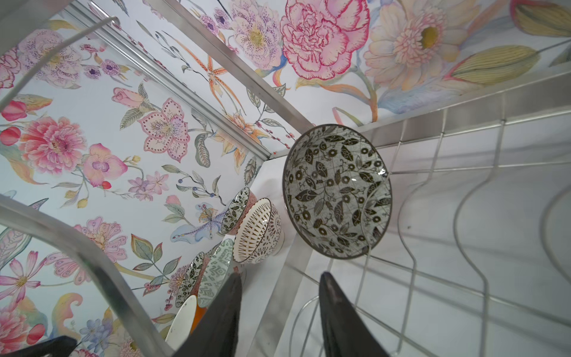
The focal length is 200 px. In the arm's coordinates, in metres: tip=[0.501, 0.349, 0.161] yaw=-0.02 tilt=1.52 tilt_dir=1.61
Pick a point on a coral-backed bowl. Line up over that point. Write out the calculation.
Coral-backed bowl: pixel (336, 191)
Going straight down, the gripper lands: below the picture
Offset right in the picture ≈ 0.009 m
Offset up in the picture ≈ 0.131 m
Picture right, in the arm's axes = (cos(yaw), sin(yaw)) = (cos(-0.02), sin(-0.02)) = (1.000, -0.020)
Picture up, in the arm's axes = (-sin(yaw), cos(yaw)) = (0.020, 1.000)
Move = offset right × picture right + offset up × picture up = 0.009 × (1.000, -0.020) + 0.131 × (0.020, 1.000) = (0.012, 0.131) m
Target = tip + move = (0.501, 0.349) + (0.012, 0.131) = (0.513, 0.480) m
Length of the move = √(0.012² + 0.131²) = 0.132 m
Lined up before moving (within 0.02 m)? 0.132 ≥ 0.02, so no
